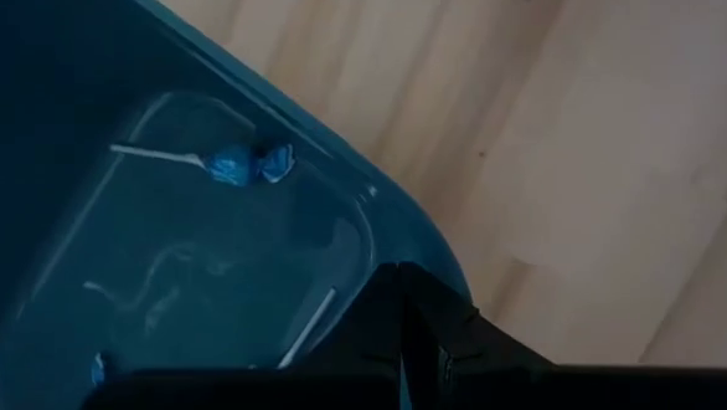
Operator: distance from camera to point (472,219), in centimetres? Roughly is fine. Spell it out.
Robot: twenty centimetres
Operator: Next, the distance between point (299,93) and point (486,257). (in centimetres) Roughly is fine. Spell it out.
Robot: twelve centimetres
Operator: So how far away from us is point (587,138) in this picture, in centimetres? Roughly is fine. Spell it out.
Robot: nineteen centimetres
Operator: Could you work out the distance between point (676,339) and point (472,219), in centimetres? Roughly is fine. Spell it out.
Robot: twelve centimetres
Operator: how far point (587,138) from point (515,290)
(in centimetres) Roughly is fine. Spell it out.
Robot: eight centimetres
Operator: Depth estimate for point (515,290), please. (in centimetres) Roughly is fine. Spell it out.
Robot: twenty centimetres
